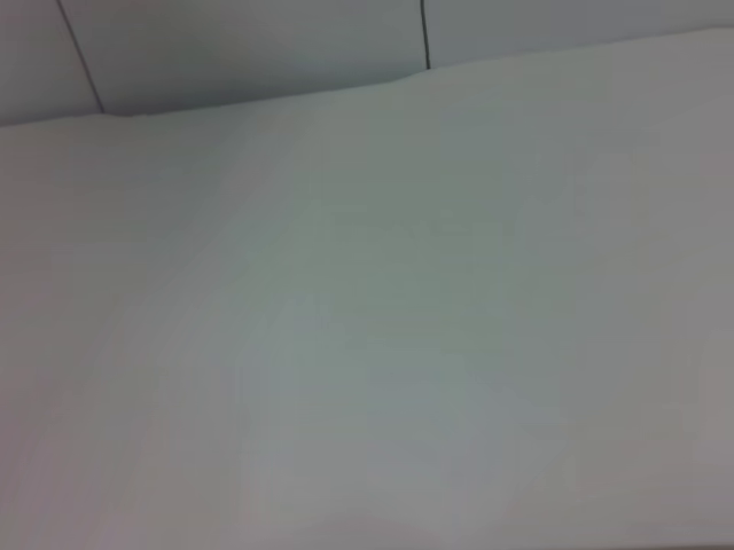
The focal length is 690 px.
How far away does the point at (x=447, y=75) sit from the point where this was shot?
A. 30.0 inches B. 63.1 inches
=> A
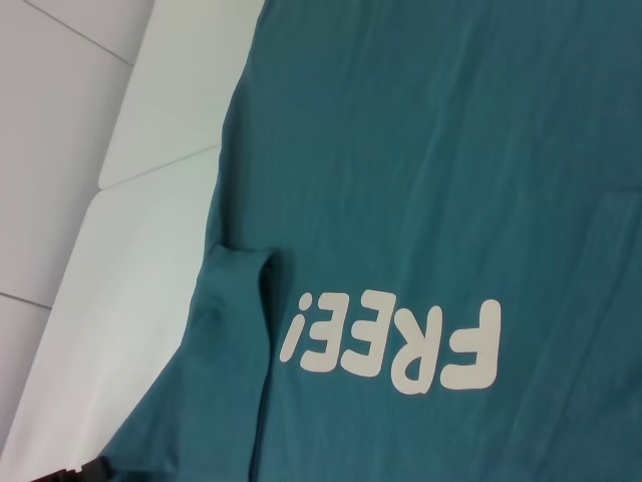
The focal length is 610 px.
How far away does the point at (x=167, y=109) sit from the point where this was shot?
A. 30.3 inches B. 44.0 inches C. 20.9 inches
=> A
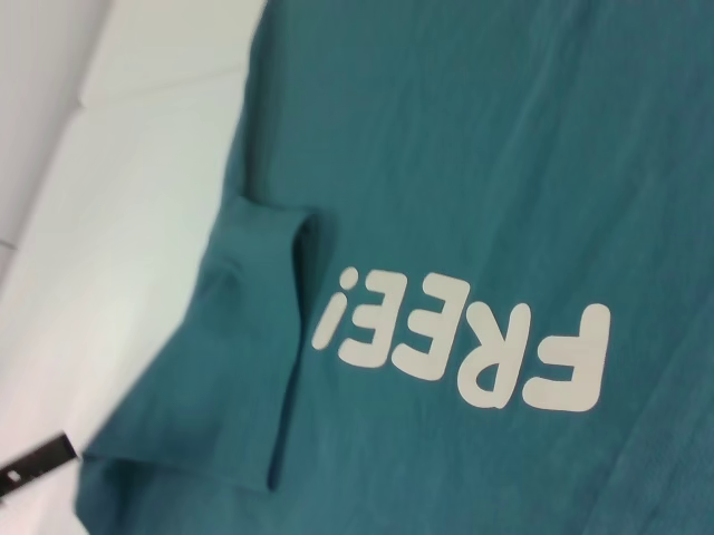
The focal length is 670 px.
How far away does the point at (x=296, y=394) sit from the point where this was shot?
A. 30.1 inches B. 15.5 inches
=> B
